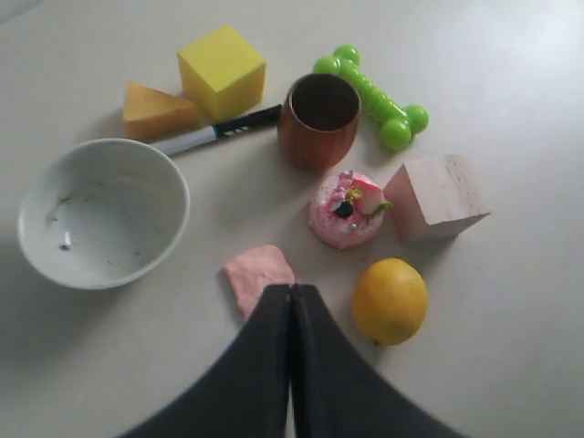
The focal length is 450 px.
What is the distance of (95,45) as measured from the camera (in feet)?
1.59

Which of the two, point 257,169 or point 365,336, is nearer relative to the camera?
point 365,336

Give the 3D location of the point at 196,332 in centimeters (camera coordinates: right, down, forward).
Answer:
(-7.8, 11.1, 37.4)

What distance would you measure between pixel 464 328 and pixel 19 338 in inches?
14.52

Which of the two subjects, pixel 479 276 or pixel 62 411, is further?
pixel 479 276

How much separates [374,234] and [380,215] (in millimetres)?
19

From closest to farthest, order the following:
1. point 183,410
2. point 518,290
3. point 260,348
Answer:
point 183,410 → point 260,348 → point 518,290

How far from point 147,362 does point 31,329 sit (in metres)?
0.10

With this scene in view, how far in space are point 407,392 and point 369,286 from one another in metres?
0.10

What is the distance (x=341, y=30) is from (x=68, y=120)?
31.6 centimetres

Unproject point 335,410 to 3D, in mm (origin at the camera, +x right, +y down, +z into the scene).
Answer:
(6, 30, 65)

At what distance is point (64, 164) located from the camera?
37.2 centimetres

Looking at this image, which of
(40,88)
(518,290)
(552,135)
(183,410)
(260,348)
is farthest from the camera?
(552,135)

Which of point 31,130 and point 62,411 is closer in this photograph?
point 62,411

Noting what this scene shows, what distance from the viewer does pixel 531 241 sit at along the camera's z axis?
0.44 metres

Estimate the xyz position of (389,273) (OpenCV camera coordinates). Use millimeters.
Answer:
(79, 59, 358)

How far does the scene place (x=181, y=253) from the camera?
1.312ft

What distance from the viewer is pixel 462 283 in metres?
0.42

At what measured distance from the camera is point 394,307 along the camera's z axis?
0.34 metres

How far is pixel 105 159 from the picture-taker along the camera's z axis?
0.39 meters

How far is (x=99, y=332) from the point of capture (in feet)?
1.20

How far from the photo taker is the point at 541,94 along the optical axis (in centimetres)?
52.2

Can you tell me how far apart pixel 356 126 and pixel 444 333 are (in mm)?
197
